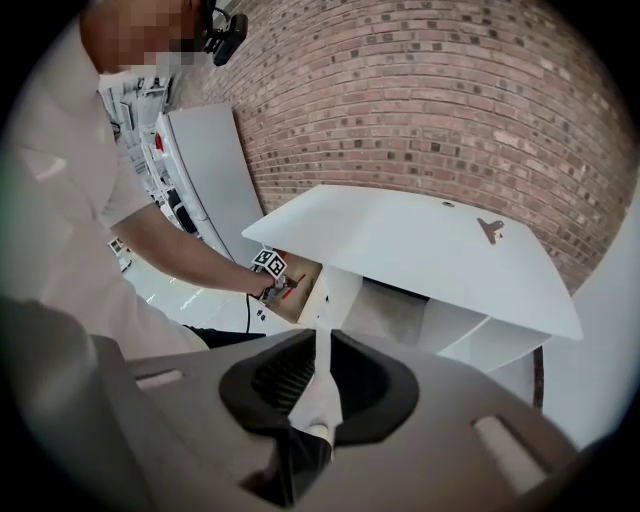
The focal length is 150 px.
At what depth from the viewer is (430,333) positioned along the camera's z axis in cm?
63.8

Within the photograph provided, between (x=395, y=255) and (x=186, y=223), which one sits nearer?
(x=395, y=255)

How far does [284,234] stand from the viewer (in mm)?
516

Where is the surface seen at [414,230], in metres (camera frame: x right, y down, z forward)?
(0.305, -0.080, 0.434)

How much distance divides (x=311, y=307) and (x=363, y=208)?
43.4 cm

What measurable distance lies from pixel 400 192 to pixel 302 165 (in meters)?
0.66

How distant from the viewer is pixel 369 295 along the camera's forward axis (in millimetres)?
1109

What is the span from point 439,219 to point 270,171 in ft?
4.01

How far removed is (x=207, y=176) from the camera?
0.91 meters

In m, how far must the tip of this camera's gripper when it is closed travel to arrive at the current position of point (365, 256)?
0.31

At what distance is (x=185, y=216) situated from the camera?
5.383 feet

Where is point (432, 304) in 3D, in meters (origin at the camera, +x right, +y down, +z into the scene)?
(0.704, 0.307, 0.788)

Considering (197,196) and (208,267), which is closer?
(208,267)

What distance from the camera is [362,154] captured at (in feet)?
2.29

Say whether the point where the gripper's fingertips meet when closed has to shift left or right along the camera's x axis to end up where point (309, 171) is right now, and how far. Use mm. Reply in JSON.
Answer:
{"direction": "left", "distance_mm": 60}

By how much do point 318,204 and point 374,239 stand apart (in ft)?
1.15

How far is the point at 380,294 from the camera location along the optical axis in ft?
3.61

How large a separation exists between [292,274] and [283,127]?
0.96 meters

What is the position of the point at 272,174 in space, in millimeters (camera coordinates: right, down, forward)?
(-392, -677, 1147)

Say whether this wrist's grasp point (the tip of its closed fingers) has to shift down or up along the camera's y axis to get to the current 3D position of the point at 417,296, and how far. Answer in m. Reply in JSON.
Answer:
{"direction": "down", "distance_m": 0.256}

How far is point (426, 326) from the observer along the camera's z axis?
0.75 m

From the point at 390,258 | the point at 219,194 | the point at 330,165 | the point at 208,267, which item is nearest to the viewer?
the point at 208,267

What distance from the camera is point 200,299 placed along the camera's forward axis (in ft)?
4.19

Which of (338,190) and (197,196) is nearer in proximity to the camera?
(338,190)

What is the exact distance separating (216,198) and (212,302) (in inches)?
37.47

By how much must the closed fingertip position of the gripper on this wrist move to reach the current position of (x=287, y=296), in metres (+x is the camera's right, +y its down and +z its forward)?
(-0.133, 0.128, 0.535)

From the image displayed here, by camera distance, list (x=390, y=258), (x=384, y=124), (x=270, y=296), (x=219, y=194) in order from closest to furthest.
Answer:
(x=390, y=258) < (x=270, y=296) < (x=384, y=124) < (x=219, y=194)
